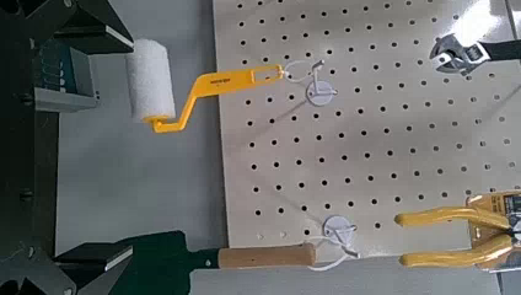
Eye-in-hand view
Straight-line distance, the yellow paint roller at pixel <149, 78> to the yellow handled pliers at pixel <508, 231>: 36.2 cm.
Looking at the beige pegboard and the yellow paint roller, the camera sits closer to the yellow paint roller.
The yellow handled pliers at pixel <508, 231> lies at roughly 23.7 cm from the camera.
